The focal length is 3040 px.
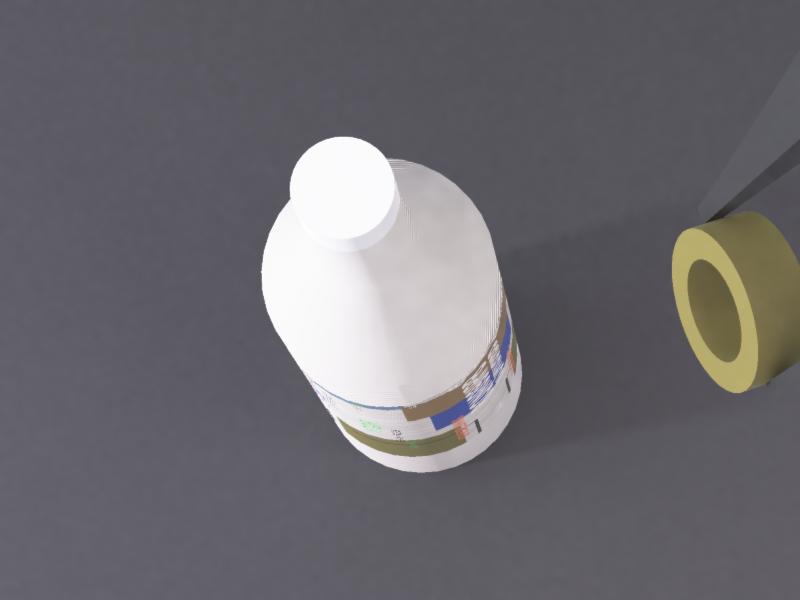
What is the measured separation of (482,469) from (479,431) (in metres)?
0.044

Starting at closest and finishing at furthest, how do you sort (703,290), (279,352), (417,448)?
(703,290) → (417,448) → (279,352)

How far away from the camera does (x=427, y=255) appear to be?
3.072ft

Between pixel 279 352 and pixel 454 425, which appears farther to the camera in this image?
pixel 279 352

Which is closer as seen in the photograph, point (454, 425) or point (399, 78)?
point (454, 425)

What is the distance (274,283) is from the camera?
970 millimetres

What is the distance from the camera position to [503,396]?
110.5cm

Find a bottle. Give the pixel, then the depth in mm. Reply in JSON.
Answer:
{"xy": [393, 306], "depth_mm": 938}

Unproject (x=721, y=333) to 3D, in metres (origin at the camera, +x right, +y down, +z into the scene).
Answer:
(0.097, 0.010, 0.916)

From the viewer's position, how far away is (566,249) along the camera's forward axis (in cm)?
116.7

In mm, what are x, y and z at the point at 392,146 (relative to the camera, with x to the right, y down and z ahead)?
(-3, -60, 1181)

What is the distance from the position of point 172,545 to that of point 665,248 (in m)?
0.220

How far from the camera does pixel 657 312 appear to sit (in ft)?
3.803

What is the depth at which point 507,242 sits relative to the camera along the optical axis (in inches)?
46.05

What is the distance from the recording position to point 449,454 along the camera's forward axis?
1.124m

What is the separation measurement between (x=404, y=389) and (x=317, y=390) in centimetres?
7.1

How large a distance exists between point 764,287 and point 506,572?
29.3 cm

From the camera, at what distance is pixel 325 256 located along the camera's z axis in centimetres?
90.2
